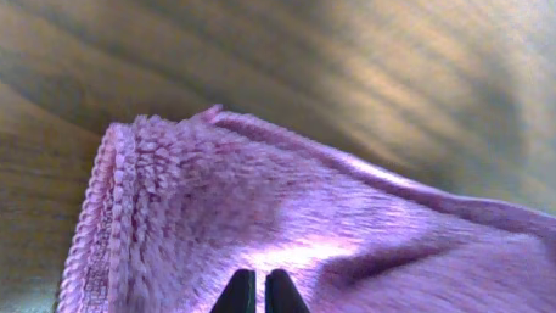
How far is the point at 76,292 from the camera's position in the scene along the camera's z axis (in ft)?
0.309

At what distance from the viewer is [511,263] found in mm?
159

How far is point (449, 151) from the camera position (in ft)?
0.563

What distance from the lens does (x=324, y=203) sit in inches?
4.94

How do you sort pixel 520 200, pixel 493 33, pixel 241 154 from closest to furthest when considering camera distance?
pixel 241 154
pixel 493 33
pixel 520 200

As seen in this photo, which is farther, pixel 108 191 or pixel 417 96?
pixel 417 96

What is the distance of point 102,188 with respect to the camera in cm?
9.3

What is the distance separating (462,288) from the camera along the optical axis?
0.491ft

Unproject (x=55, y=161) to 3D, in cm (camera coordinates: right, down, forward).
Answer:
(-5.2, 0.1, 9.0)

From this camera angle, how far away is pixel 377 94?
0.469 feet

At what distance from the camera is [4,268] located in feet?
0.288

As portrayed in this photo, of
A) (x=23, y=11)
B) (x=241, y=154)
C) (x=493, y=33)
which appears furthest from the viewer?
(x=493, y=33)

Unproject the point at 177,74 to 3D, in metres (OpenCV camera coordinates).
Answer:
(-0.027, -0.021, 0.102)

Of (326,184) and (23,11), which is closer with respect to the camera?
(23,11)

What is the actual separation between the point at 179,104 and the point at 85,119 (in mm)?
24

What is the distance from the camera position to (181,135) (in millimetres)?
100

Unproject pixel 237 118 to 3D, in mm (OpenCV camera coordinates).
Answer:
(-11, -11, 111)

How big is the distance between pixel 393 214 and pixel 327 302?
0.038m

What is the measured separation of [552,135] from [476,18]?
3.79 inches

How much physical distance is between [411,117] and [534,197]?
0.115m

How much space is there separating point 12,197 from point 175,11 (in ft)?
0.194

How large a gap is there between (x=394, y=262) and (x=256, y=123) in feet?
0.248

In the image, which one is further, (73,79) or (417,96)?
(417,96)
